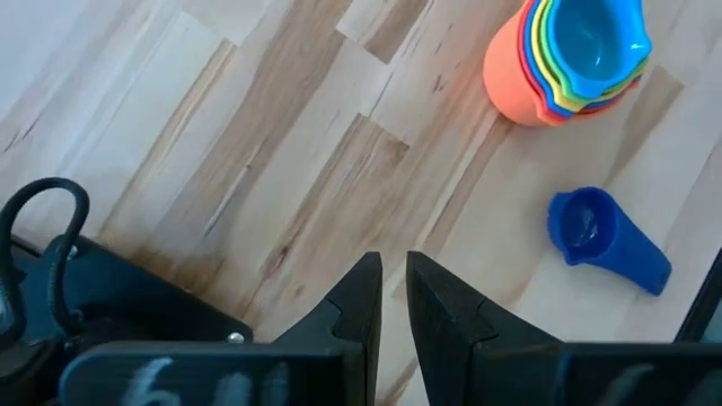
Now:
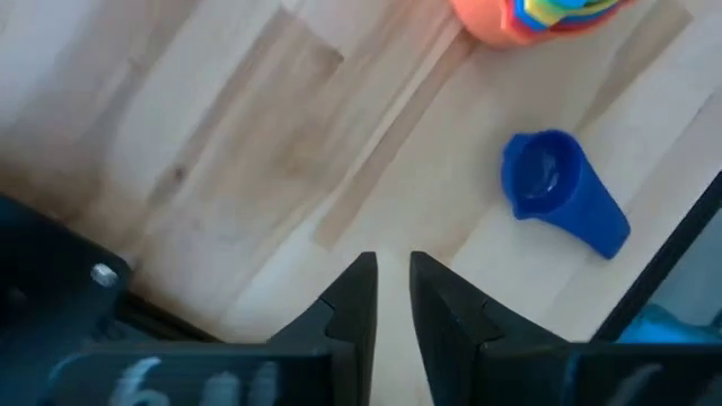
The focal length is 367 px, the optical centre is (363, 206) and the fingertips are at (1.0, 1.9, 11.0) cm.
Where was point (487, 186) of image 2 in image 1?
[538, 240]
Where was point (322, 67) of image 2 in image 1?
[392, 155]
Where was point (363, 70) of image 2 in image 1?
[425, 154]
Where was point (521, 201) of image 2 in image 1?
[570, 249]
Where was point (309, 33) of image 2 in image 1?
[380, 130]
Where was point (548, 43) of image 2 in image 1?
[572, 120]
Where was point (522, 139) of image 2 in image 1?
[564, 196]
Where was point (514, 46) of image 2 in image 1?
[545, 126]
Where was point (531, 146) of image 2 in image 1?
[572, 201]
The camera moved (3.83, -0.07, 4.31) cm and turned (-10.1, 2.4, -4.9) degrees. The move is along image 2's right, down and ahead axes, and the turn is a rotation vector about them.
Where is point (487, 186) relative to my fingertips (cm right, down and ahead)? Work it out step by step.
Match in image 1: (538, 240)
Lens distortion: small
Without the rotation = (538, 240) rotated by (10.1, -2.4, 4.9) degrees = (518, 189)
Disparity in x = 518 - 487 = 31 px
Pixels from centre = 518 - 363 = 155 px
Depth = (focal length * move right - pixels from centre * move ahead) / disparity = (367 * 3.83 - 155 * 4.31) / 31 = (1405.61 - 668.05) / 31 = 737.56 / 31 = 23.8 cm
Right of the camera = (x - centre x) * depth / focal length = (487 - 363) * 23.8 / 367 = 8.0 cm
Down from the camera = (y - centre y) * depth / focal length = (186 - 206) * 23.8 / 367 = -1.3 cm
Offset = (right, down, depth) - fingertips = (8.0, -1.3, 23.8) - (1.0, 1.9, 11.0) = (7.0, -3.2, 12.8) cm
Between the fingers? no
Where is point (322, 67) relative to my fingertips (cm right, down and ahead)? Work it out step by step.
Match in image 1: (392, 155)
Lens distortion: small
Without the rotation = (392, 155) rotated by (10.1, -2.4, 4.9) degrees = (385, 89)
Disparity in x = 385 - 322 = 63 px
Pixels from centre = 385 - 363 = 22 px
Depth = (focal length * move right - pixels from centre * move ahead) / disparity = (367 * 3.83 - 22 * 4.31) / 63 = (1405.61 - 94.82) / 63 = 1310.79 / 63 = 20.8 cm
Right of the camera = (x - centre x) * depth / focal length = (322 - 363) * 20.8 / 367 = -2.3 cm
Down from the camera = (y - centre y) * depth / focal length = (67 - 206) * 20.8 / 367 = -7.9 cm
Offset = (right, down, depth) - fingertips = (-2.3, -7.9, 20.8) - (1.0, 1.9, 11.0) = (-3.3, -9.8, 9.8) cm
Between the fingers? no
